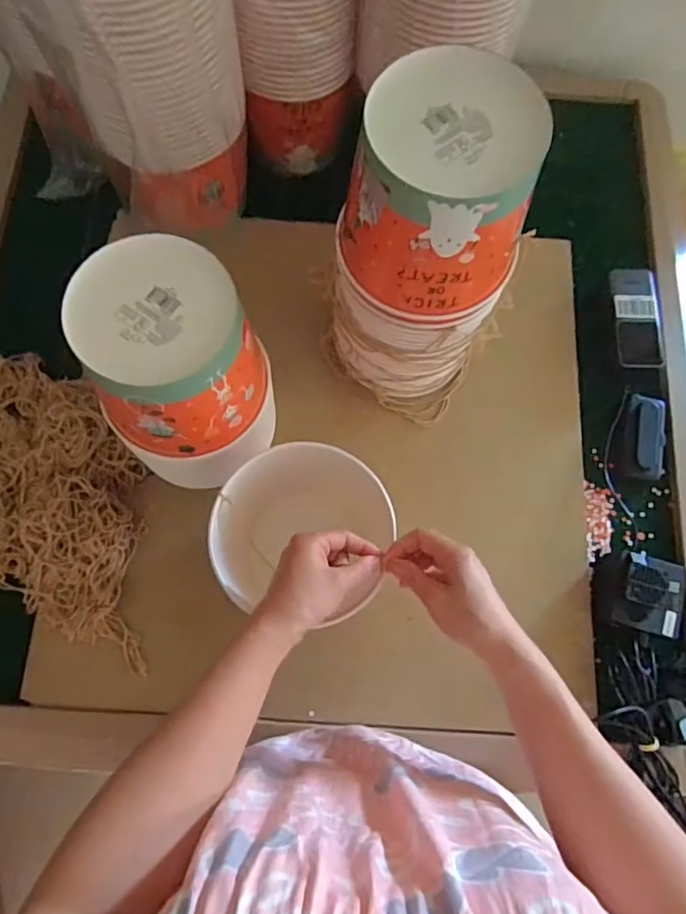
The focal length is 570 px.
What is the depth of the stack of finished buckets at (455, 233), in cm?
54.3
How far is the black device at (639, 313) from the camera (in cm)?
68.6
